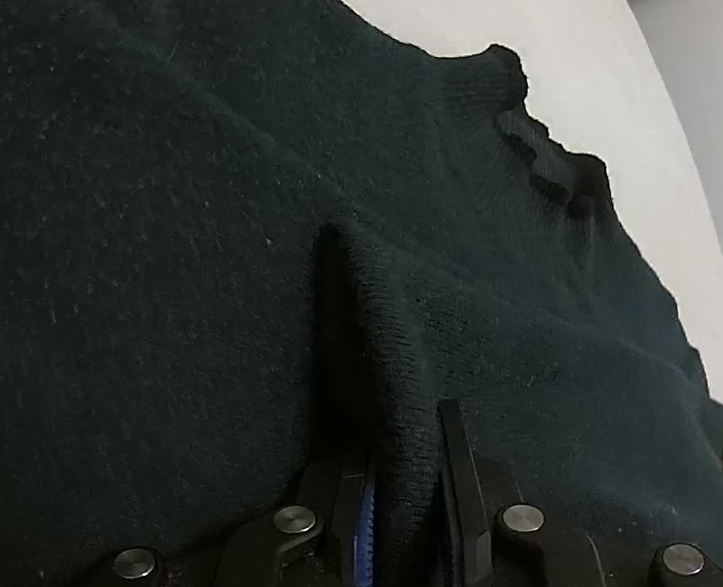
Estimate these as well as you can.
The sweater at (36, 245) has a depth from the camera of 3.2 in.
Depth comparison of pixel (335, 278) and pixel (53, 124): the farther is pixel (335, 278).
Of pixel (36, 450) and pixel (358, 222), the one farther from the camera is pixel (358, 222).
